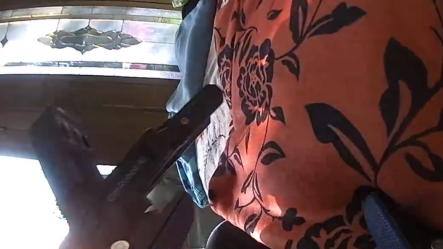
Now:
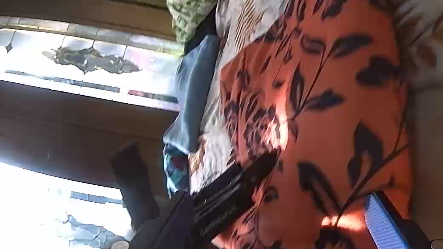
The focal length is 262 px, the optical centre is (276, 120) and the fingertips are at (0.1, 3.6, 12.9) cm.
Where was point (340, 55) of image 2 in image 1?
out of view
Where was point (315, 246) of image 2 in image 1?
[346, 210]
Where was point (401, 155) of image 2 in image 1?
out of view
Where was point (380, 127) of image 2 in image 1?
[419, 45]
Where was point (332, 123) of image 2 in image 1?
[350, 47]
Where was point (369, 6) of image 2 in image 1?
out of view
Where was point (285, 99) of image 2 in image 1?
[283, 28]
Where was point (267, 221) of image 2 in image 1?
[272, 186]
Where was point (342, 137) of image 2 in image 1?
[366, 64]
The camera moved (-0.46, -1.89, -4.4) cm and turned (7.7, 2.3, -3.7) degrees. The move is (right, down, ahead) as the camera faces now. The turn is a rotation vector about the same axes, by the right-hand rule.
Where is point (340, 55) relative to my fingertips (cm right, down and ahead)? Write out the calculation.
Same point in image 1: out of view, so can't triangulate
Depth ~ 15.9 cm
Right of the camera ~ 4.1 cm
Down from the camera ~ -4.1 cm
Offset = (right, down, depth) - fingertips = (4.1, -4.1, 15.9) - (0.1, 3.6, 12.9) = (4.0, -7.7, 3.0) cm
If I closed now, would that point be between the fingertips? no
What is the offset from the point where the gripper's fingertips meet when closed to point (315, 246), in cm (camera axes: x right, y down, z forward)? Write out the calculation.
Same point in image 1: (346, 210)
Lens distortion: too large to triangulate
Depth ~ 15.7 cm
Right of the camera ~ 2.6 cm
Down from the camera ~ 8.3 cm
Offset = (right, down, depth) - fingertips = (2.6, 8.3, 15.7) - (0.1, 3.6, 12.9) = (2.5, 4.7, 2.8) cm
If I closed now, would that point be between the fingertips? no
